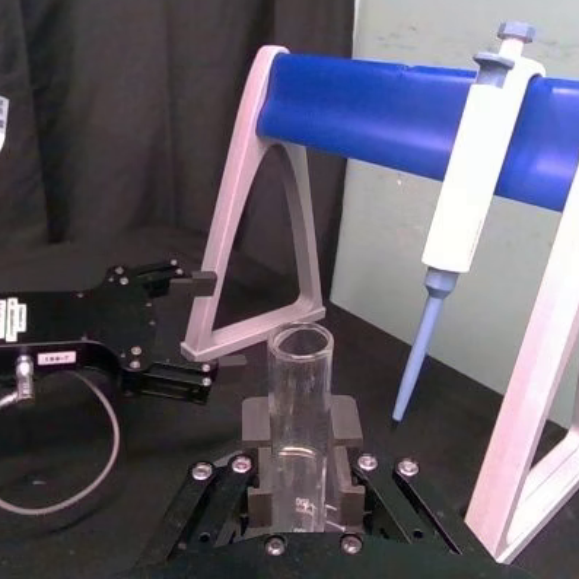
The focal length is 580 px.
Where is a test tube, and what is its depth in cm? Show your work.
Position in the image: (301, 484)
Opposite edges: (270, 428), (330, 428)
Size in the image = 330 - 270 = 60 px
Real size ≈ 1.5 cm
Distance from the camera = focal length × real size / size in the image = 580 × 1.5 / 60 = 14.5 cm
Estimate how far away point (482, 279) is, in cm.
84.1
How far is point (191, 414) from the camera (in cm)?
45.2
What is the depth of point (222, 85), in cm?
84.9
